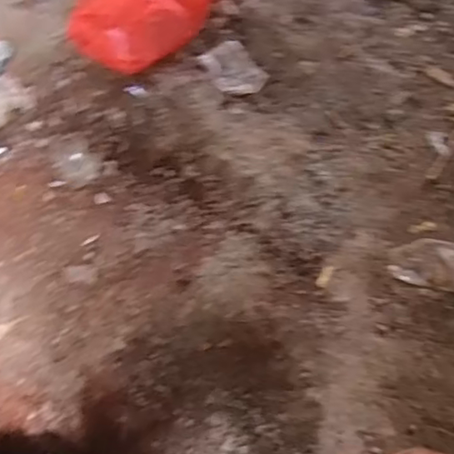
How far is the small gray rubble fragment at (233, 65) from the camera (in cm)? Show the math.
Edges: (213, 47), (254, 95)
Real size ≈ 16.3 cm
Size in pixels = √((254 - 213)² + (95 - 47)²) = 63 px
Focal length ≈ 610 px
Depth = focal length × real size / size in pixels = 610 × 16.3 / 63 = 157.8 cm
